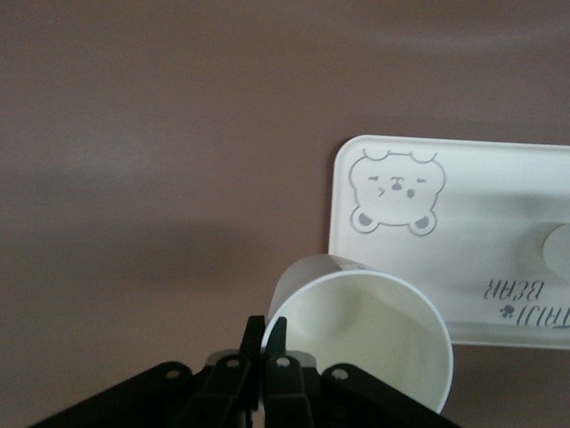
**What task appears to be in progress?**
Grasping or moving a white cup

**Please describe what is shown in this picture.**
A black gripper is at the rim of a white cup on a brown surface, beside a white rectangular tray decorated with an upside-down bear face and lettering.

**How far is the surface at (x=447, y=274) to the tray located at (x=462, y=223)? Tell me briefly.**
Straight-line distance, the surface at (x=447, y=274) to the tray located at (x=462, y=223): 0.058 meters.

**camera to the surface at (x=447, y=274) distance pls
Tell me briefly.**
Seen from the camera, the surface at (x=447, y=274) lies at a depth of 0.380 meters.

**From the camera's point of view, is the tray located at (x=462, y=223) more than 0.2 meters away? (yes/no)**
Yes.

